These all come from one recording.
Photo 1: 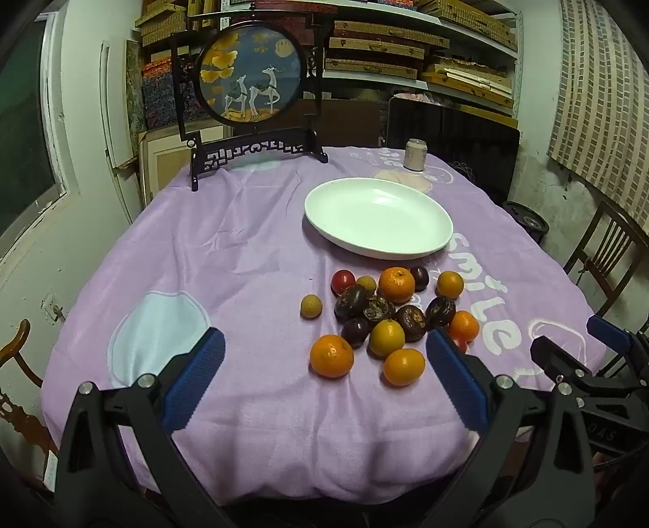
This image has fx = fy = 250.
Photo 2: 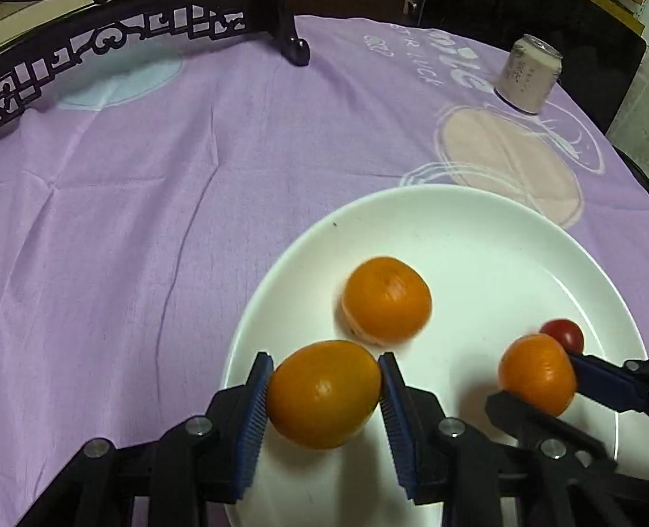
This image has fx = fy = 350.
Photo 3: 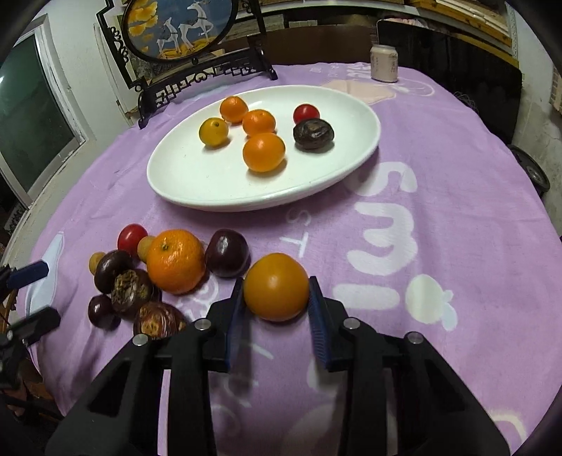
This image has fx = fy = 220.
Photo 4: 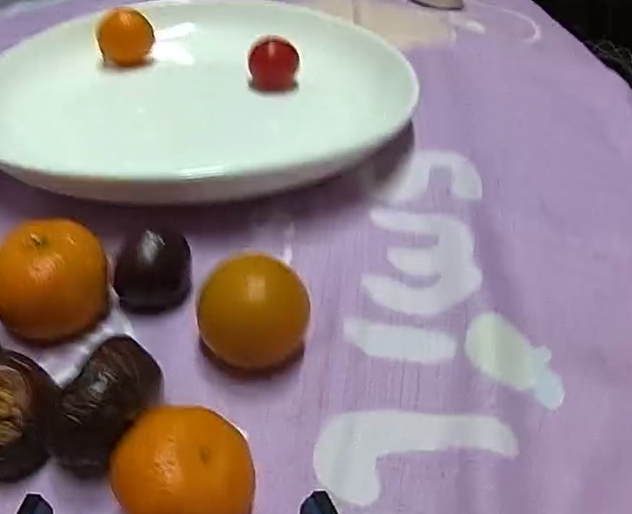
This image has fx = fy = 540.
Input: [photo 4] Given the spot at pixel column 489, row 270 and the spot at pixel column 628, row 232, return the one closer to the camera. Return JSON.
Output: {"estimate": "spot at pixel column 489, row 270"}
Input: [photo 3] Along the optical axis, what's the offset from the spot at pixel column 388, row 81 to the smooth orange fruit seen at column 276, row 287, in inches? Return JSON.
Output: {"estimate_in": -9.8}
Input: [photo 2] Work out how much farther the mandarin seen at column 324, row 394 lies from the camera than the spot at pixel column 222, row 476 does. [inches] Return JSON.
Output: {"estimate_in": 1.2}
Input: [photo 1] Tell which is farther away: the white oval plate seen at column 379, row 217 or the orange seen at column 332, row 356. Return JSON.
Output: {"estimate": "white oval plate"}
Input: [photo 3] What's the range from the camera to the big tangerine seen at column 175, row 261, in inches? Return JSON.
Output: {"estimate_in": 4.8}
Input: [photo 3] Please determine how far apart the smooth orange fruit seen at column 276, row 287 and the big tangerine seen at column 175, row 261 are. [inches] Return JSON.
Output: {"estimate_in": 2.6}
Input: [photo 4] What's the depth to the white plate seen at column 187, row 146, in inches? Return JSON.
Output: {"estimate_in": 10.4}
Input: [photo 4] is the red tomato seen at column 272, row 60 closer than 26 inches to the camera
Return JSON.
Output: {"estimate": true}
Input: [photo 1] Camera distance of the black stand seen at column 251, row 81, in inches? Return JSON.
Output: {"estimate_in": 19.9}
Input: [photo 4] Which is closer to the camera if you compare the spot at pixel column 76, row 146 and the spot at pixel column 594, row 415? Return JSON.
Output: {"estimate": "spot at pixel column 594, row 415"}
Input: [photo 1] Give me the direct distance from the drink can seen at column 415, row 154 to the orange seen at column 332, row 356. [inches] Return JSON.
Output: {"estimate_in": 25.3}
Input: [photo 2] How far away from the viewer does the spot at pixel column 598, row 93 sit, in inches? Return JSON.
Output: {"estimate_in": 37.6}
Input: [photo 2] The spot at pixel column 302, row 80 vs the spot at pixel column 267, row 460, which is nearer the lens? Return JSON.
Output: {"estimate": "spot at pixel column 267, row 460"}
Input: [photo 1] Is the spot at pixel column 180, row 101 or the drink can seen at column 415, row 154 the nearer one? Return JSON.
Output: {"estimate": "spot at pixel column 180, row 101"}
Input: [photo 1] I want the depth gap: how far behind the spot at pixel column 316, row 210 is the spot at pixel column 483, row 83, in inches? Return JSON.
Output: {"estimate_in": 24.2}
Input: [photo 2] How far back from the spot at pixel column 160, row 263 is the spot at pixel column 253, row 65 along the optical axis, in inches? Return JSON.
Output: {"estimate_in": 5.5}
